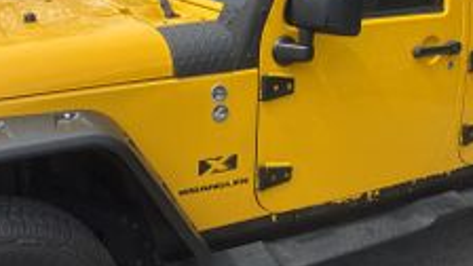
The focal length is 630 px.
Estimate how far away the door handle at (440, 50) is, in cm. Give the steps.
Opposite edges: (413, 51), (461, 47)
Actual size ≈ 19.5 cm
Apparent size = √((461 - 413)² + (51 - 47)²) = 48 px
Distance = focal length × actual size / apparent size = 630 × 19.5 / 48 = 255.9 cm
